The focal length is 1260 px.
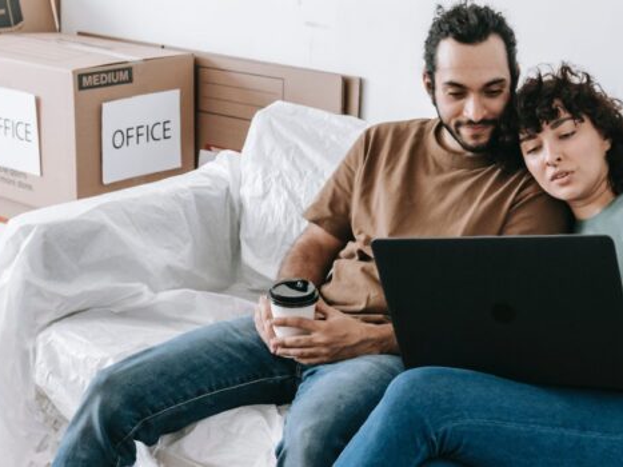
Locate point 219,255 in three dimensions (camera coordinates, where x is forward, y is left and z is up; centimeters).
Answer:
(238, 18, -4)

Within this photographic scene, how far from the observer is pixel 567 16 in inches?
87.5

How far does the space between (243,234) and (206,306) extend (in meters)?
0.20

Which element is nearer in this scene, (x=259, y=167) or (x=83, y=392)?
(x=83, y=392)

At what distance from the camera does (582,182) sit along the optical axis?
68.3 inches

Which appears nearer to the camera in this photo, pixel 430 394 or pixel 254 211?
pixel 430 394

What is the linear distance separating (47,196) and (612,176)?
1.43 m

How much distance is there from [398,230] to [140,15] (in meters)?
1.36

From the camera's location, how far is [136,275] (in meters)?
2.23

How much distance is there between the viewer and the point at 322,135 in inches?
92.2

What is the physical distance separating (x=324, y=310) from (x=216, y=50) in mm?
1178

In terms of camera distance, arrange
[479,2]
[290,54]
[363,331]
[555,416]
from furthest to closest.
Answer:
[290,54] > [479,2] > [363,331] > [555,416]

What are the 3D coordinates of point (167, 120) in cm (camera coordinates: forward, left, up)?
(288, 33, 26)

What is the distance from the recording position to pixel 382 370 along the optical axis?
1748 millimetres

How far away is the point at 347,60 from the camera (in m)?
2.62

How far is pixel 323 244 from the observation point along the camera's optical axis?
2092 mm

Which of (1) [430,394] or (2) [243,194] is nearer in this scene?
(1) [430,394]

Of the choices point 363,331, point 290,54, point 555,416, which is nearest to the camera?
point 555,416

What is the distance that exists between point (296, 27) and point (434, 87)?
0.82 m

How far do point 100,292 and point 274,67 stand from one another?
789mm

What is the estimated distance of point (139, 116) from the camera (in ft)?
9.19

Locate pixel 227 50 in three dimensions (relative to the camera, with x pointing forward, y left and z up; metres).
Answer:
(2.87, 0.19, 0.42)

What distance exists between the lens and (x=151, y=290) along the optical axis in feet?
7.35
